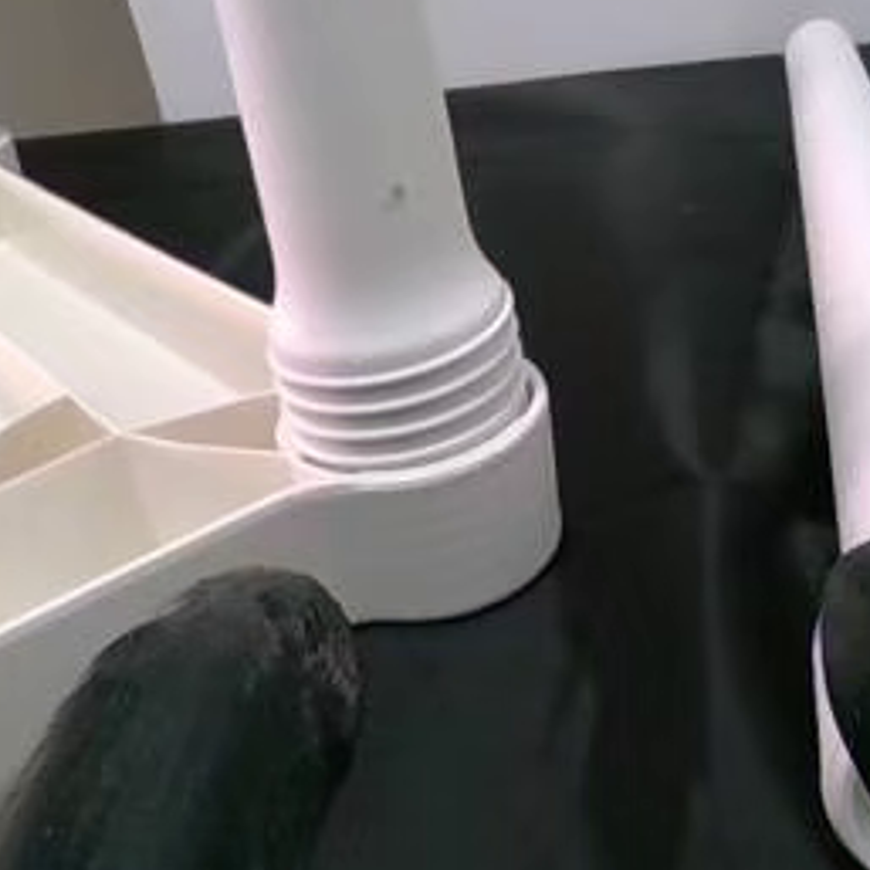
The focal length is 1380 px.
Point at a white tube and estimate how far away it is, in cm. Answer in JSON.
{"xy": [394, 326], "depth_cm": 23.0}
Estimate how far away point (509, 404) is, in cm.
24.4
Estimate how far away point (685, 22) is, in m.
0.53
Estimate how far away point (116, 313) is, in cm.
39.1
